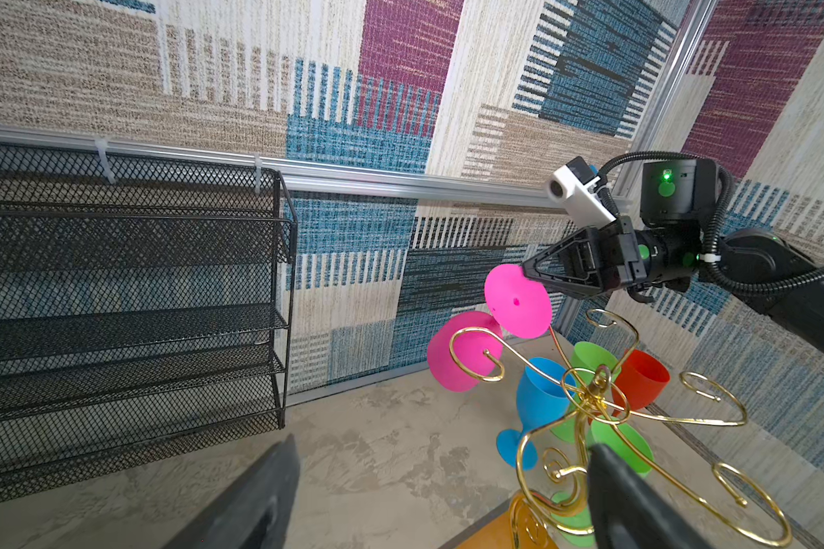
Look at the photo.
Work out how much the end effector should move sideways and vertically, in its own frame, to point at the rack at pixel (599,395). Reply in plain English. The in-plane displacement from the gripper axis to the rack at pixel (599,395) amounts to 5.4 in to the right and 5.2 in down.
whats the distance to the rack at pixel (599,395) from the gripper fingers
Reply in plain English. Right now, the rack at pixel (599,395) is 9.6 in from the gripper tips.
